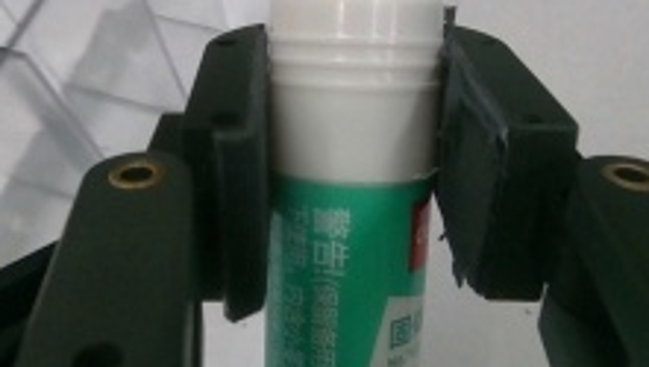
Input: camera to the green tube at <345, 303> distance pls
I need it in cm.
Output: 9.6 cm
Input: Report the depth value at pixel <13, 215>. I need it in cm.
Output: 14.6 cm
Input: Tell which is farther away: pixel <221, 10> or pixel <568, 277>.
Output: pixel <221, 10>
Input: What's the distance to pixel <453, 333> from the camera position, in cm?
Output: 19.9 cm
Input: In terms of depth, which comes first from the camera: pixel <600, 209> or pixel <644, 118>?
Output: pixel <600, 209>
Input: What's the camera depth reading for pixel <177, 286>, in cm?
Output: 6.1 cm
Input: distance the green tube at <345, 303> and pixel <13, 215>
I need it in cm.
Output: 9.2 cm
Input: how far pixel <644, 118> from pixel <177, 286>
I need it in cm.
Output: 21.2 cm
